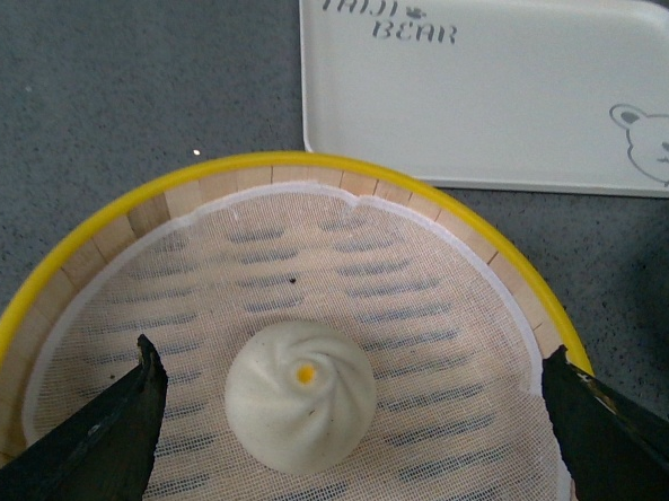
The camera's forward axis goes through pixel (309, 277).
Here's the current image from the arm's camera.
**I need the 3D location of the cream-white pleated bun in the camera's coordinate frame (x right, y down, z forward). What is it in inches?**
[-0.1, 1.4, 6.1]

